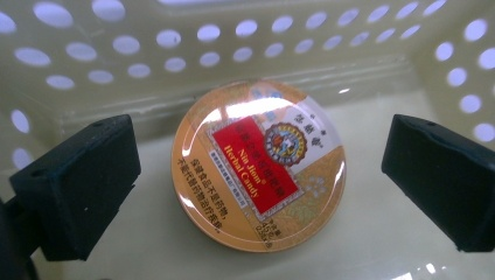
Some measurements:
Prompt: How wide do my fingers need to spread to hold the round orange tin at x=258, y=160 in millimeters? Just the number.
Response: 68

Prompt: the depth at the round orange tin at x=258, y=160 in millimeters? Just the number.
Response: 98

